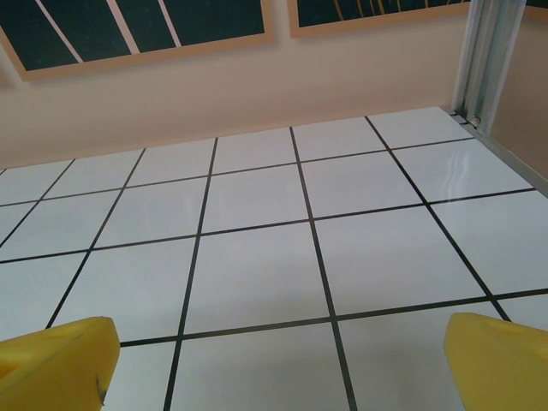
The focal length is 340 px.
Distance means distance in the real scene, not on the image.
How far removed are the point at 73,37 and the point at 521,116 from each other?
543mm

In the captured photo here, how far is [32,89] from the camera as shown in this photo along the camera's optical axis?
17.34 inches

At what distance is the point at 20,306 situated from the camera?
257 mm

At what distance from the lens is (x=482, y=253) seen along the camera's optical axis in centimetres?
23.9

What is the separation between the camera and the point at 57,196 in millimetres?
385

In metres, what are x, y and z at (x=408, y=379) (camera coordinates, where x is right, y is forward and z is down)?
(0.072, 0.178, 0.091)

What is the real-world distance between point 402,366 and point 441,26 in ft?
1.361

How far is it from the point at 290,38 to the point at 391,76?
0.144 metres

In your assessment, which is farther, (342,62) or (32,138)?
(32,138)

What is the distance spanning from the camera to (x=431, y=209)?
0.283 metres

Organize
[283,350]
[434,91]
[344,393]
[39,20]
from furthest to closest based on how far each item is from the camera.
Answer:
[434,91]
[39,20]
[283,350]
[344,393]

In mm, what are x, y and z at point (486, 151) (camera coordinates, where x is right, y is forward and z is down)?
(218, 343, -59)

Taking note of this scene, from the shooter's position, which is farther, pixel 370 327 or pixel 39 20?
pixel 39 20

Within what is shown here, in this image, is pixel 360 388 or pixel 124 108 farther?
pixel 124 108

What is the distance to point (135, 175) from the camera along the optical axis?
40.1cm

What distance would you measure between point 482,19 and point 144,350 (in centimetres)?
49.7

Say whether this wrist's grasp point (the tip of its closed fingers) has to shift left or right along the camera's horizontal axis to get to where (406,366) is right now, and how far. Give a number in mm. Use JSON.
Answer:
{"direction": "right", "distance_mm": 71}

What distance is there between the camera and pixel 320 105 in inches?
18.32

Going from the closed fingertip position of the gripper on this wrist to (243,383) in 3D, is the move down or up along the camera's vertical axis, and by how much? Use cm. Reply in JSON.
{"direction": "down", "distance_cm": 6.3}

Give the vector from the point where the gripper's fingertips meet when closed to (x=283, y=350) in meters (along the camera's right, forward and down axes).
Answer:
(0.004, 0.108, 0.050)

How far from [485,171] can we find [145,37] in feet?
1.338

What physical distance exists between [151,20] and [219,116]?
13.9cm

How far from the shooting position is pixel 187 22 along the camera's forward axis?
1.323ft

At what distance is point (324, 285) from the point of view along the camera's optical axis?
23.5 cm

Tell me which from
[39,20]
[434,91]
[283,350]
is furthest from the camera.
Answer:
[434,91]

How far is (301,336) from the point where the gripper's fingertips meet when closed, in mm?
123

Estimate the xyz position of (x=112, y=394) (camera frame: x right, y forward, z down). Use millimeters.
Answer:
(-93, 193, 107)
